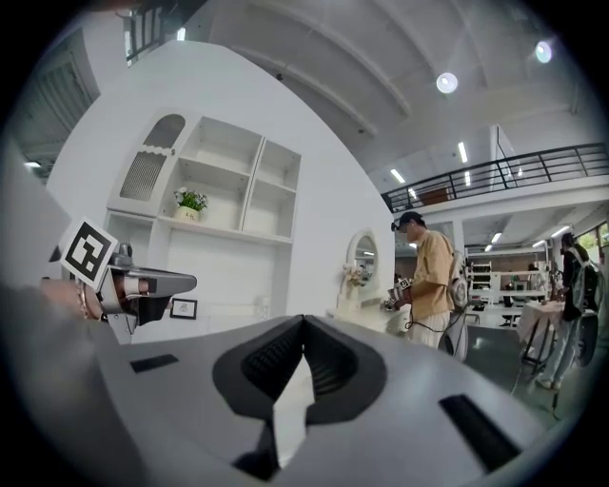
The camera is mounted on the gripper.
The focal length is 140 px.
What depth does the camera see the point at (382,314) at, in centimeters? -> Approximately 110.0 cm.
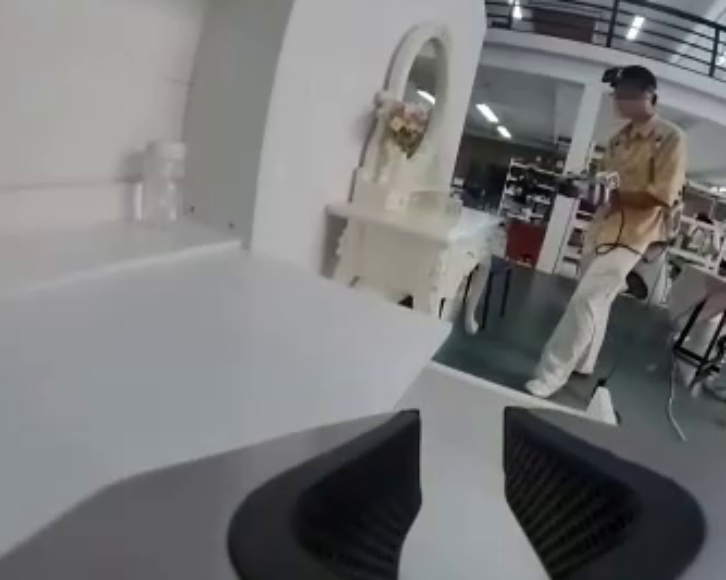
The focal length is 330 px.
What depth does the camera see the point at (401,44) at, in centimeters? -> Approximately 105.9 cm.
